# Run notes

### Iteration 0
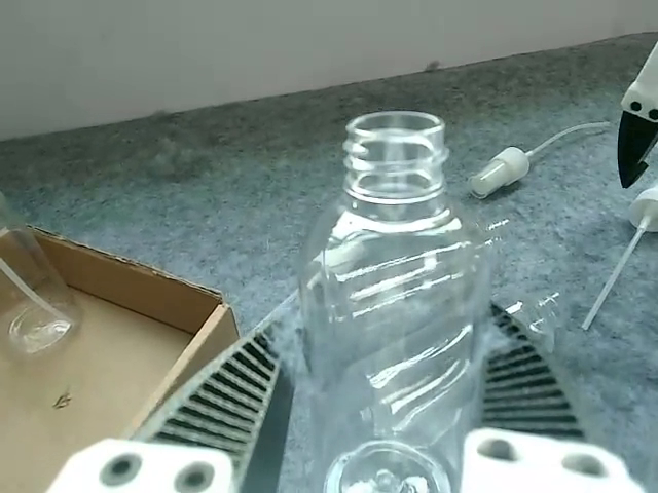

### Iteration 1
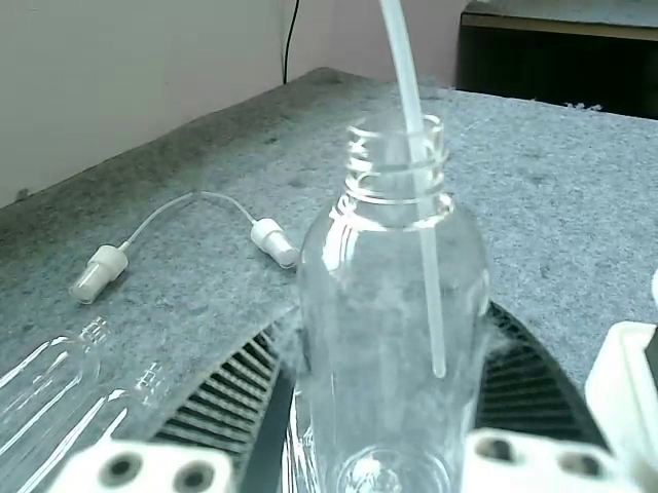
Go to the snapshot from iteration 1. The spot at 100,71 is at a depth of 472 mm.
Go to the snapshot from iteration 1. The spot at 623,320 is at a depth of 277 mm.
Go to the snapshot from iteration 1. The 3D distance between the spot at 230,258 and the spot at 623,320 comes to 262 mm.
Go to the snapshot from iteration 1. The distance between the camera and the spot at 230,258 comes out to 350 mm.
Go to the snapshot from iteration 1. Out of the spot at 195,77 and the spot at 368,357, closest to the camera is the spot at 368,357.
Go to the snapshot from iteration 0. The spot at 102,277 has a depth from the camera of 252 mm.
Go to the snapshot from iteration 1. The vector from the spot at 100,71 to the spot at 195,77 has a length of 121 mm.
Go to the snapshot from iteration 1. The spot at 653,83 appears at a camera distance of 1110 mm.
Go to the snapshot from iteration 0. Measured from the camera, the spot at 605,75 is 430 mm away.
